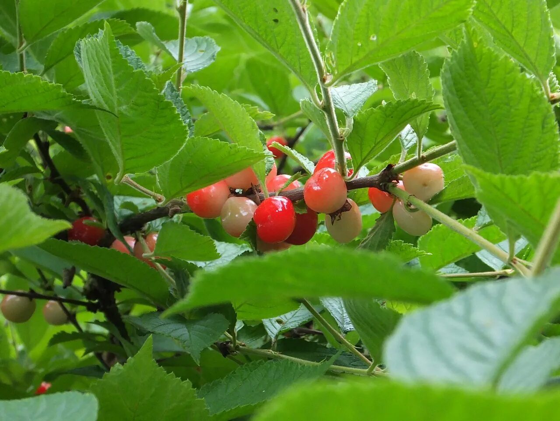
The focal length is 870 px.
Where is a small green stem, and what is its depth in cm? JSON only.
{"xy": [334, 332], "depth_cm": 25.5}
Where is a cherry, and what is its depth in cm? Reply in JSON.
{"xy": [325, 191], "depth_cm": 23.3}
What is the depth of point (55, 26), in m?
0.29
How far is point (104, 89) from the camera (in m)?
0.23
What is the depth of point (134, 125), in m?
0.24
